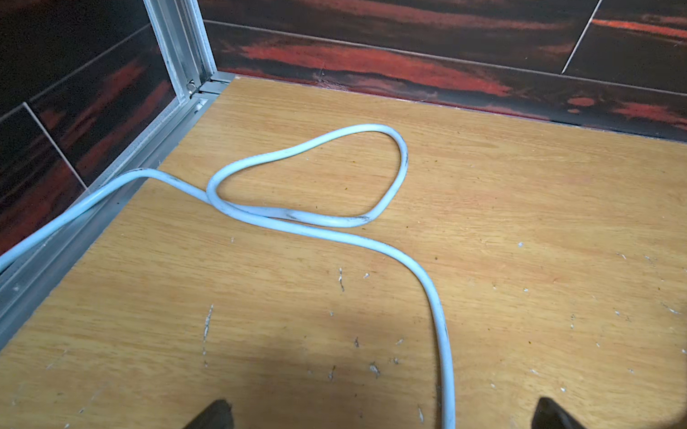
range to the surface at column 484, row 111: 40 centimetres
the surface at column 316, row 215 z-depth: 24 centimetres
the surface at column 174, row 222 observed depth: 24 centimetres
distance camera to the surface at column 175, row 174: 28 centimetres
